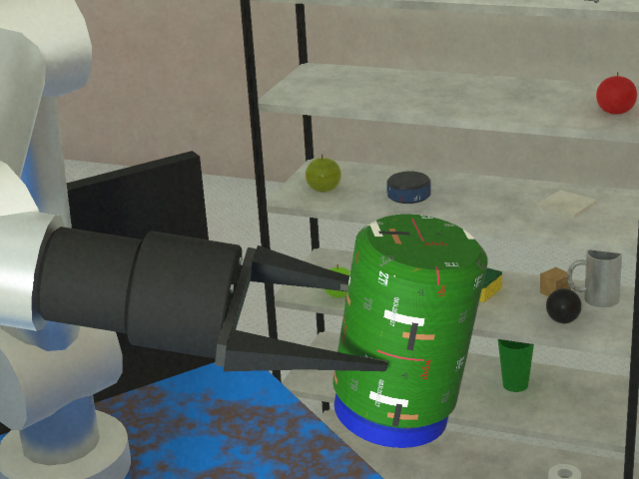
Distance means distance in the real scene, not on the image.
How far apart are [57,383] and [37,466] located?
0.101 metres

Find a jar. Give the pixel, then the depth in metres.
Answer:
[407,327], 0.725 metres

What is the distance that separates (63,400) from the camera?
44.47 inches

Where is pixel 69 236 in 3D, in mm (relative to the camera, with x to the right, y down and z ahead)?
(-151, -2, 762)

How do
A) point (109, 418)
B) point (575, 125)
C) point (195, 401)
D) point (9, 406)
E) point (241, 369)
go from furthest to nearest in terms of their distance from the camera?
point (575, 125) > point (195, 401) > point (109, 418) > point (9, 406) > point (241, 369)

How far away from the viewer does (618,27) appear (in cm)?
353.5

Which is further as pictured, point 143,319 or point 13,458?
point 13,458

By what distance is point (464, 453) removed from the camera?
2739mm

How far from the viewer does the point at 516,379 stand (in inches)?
100.34

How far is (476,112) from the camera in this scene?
224.6 cm

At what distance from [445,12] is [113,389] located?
2484 millimetres

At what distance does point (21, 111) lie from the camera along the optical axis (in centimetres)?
89.8

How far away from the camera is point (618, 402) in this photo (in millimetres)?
2511

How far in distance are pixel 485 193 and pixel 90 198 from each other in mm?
1231

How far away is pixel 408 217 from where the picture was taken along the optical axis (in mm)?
767

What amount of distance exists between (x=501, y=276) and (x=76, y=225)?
1.321 metres

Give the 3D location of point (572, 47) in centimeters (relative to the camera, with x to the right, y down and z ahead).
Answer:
(72.5, -55.0, 360.9)

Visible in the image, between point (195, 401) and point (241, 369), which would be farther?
point (195, 401)
